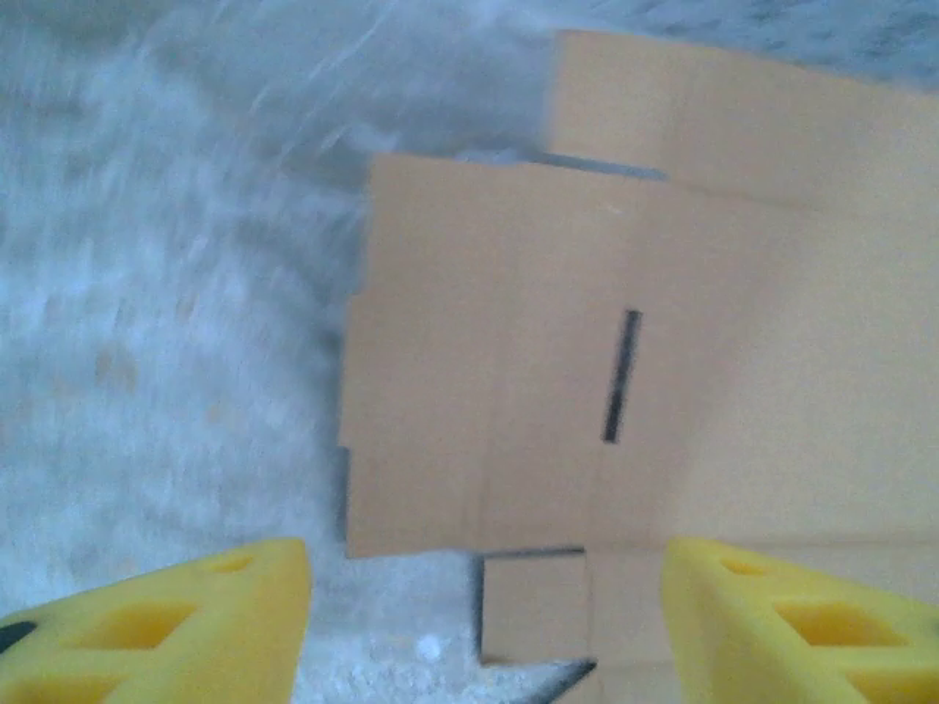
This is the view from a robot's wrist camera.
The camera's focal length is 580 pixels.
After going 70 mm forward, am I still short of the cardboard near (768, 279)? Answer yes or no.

yes

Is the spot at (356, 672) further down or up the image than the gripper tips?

The spot at (356, 672) is further down in the image.

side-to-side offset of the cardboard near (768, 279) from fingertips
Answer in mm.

I'd say 123 mm right.

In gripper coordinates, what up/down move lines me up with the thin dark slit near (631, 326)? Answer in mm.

Move 21 mm down.

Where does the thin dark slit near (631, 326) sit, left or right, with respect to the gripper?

I'd say right.

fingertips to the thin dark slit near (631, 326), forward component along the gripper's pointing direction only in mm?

151 mm.

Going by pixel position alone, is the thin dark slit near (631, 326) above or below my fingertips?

In the image, the thin dark slit near (631, 326) is above the fingertips.

